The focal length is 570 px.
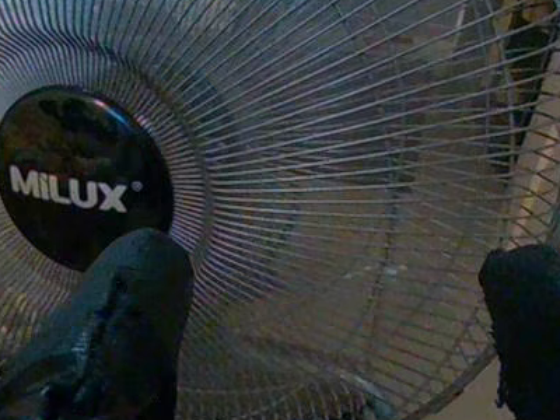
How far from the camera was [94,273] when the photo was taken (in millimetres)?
80

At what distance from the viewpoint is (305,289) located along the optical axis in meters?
0.28

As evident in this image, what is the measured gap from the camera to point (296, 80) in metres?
0.21

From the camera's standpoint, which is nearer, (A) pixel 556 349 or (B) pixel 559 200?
(A) pixel 556 349

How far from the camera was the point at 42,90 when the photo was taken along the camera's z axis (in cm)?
23.3

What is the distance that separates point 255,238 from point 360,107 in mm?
78

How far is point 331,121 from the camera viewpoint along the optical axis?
8.76 inches

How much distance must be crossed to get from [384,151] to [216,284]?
100 mm

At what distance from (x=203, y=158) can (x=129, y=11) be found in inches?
2.47

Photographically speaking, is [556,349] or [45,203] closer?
[556,349]

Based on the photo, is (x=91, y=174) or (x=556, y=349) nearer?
(x=556, y=349)

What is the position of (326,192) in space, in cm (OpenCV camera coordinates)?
(2.0, -0.8, 24.3)

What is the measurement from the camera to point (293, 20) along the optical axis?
204 mm

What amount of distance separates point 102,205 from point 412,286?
5.68 inches

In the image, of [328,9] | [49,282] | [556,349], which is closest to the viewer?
[556,349]

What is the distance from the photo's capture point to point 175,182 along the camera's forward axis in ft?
0.77

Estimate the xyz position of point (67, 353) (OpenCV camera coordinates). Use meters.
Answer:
(-0.024, 0.016, 0.064)

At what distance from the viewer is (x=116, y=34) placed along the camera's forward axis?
0.22 metres

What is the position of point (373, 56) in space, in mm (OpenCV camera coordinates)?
(34, -56, 205)

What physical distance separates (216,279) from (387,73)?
0.399 ft

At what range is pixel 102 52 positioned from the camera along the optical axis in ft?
0.74

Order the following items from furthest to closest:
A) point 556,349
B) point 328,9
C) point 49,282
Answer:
point 49,282, point 328,9, point 556,349

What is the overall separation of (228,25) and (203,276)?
113mm
